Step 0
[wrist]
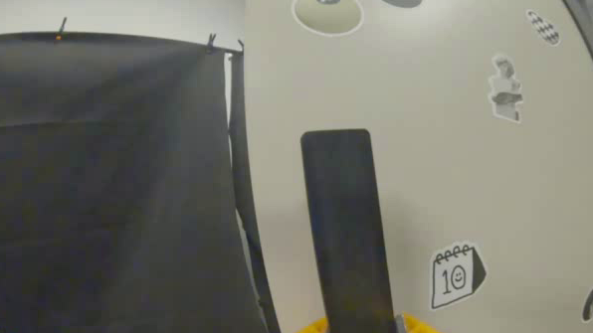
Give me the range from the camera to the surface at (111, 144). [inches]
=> 35.5
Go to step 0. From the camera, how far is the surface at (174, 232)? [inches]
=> 38.6
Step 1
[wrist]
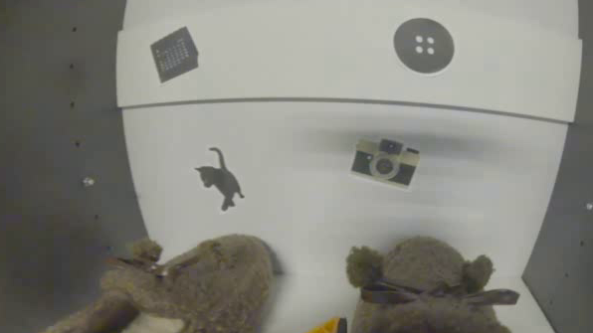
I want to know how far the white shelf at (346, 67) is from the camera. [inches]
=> 7.0
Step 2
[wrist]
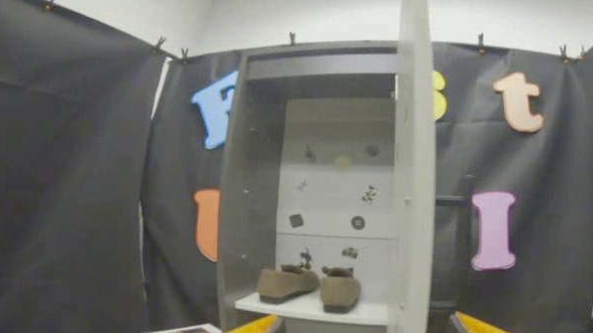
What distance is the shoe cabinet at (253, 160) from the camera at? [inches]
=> 31.0
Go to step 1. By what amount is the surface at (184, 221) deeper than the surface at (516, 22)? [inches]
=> 4.1
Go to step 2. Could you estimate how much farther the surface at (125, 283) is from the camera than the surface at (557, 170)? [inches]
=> 10.8
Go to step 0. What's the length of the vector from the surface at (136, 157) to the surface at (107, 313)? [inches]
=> 22.0
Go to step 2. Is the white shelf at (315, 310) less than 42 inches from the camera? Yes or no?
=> Yes
